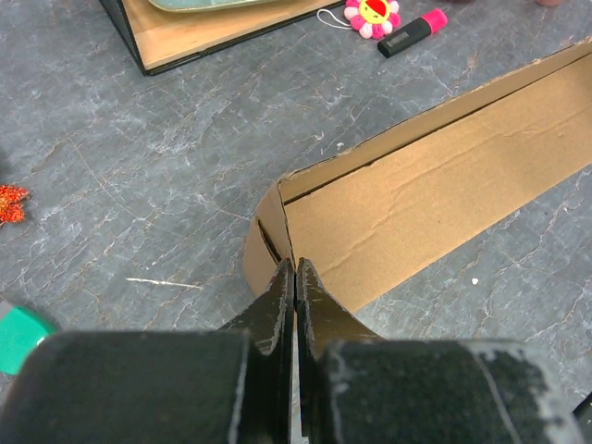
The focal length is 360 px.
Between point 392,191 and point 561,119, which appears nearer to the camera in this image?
point 392,191

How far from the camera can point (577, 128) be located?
0.737 feet

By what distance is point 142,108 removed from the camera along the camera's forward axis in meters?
0.379

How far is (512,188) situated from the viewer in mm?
206

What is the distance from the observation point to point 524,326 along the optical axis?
14.45 inches

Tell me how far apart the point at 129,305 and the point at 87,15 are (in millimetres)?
332

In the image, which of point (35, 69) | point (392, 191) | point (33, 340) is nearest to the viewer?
point (392, 191)

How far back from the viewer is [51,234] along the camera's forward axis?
0.326 meters

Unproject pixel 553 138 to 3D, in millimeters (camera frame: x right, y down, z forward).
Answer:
(154, -52, 219)

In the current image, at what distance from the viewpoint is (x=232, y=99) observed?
399mm

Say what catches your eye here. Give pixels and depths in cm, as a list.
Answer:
- box [416,203]: 19.5 cm

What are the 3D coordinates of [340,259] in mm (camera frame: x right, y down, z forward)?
(20, 18, 181)

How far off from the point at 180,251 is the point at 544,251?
15.23 inches

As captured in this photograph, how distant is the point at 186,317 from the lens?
1.054ft

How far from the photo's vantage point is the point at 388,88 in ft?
1.433

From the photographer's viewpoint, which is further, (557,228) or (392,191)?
(557,228)

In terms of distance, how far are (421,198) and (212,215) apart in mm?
219

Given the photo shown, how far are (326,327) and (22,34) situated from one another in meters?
0.485
